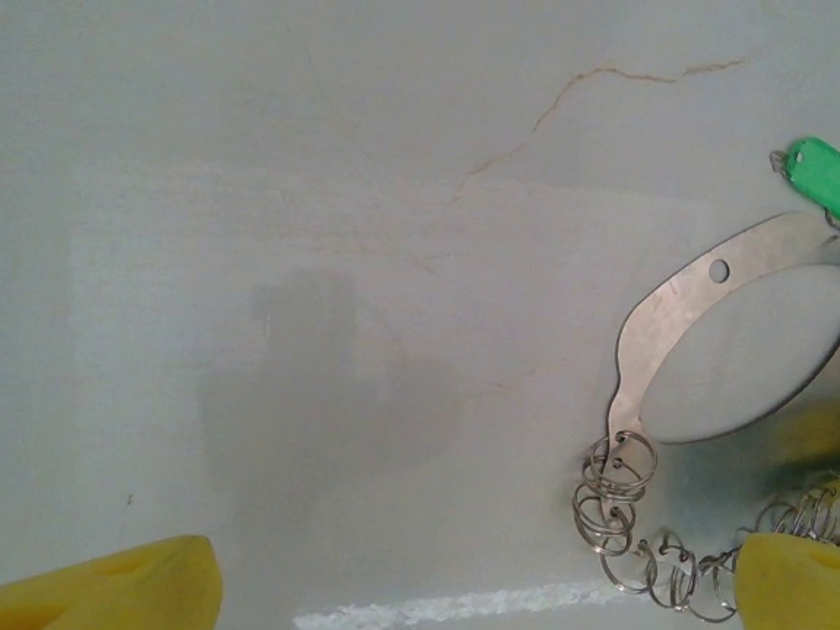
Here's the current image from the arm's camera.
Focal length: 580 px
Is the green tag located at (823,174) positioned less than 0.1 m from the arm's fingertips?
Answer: no
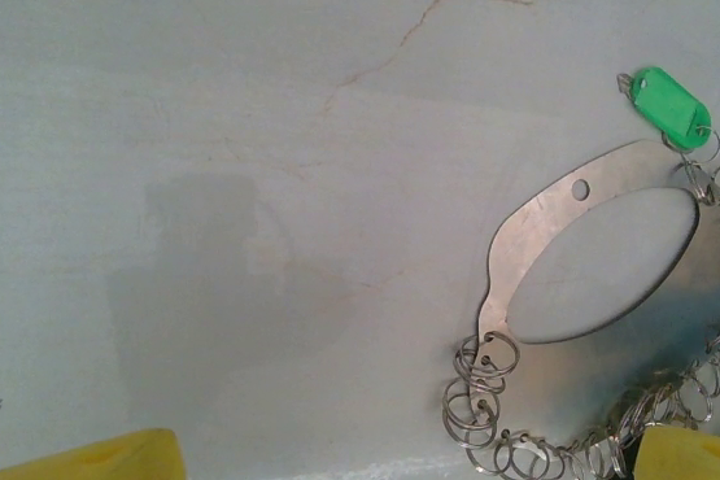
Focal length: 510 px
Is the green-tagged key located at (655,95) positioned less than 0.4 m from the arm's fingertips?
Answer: yes
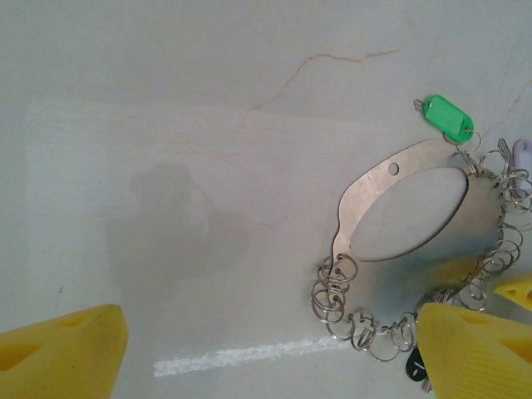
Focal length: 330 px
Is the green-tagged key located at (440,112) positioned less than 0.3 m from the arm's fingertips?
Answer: yes
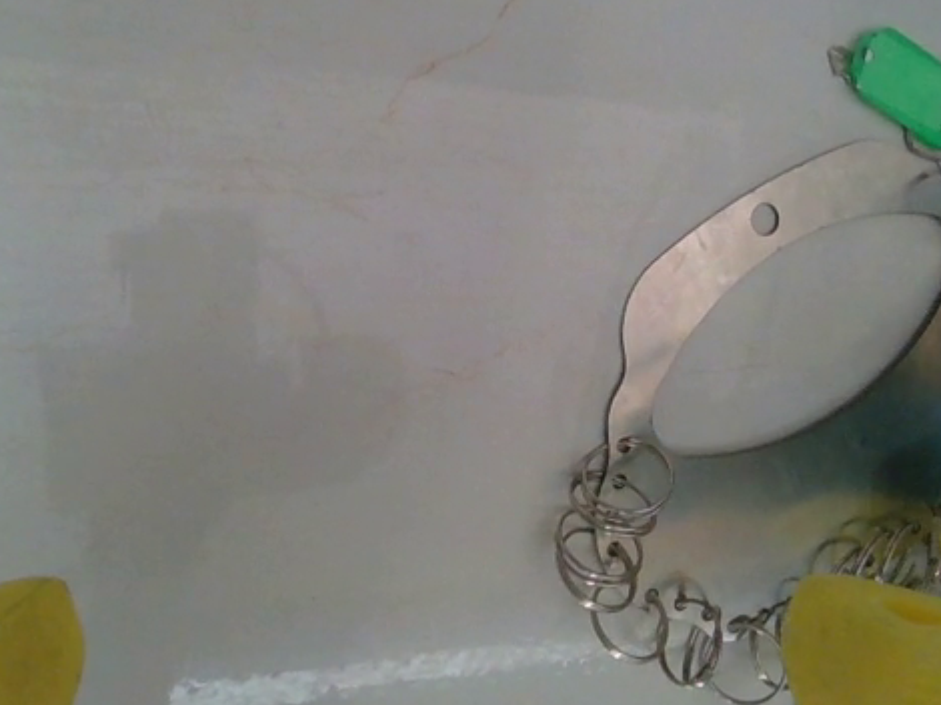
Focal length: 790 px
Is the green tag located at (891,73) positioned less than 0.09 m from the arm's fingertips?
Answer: no
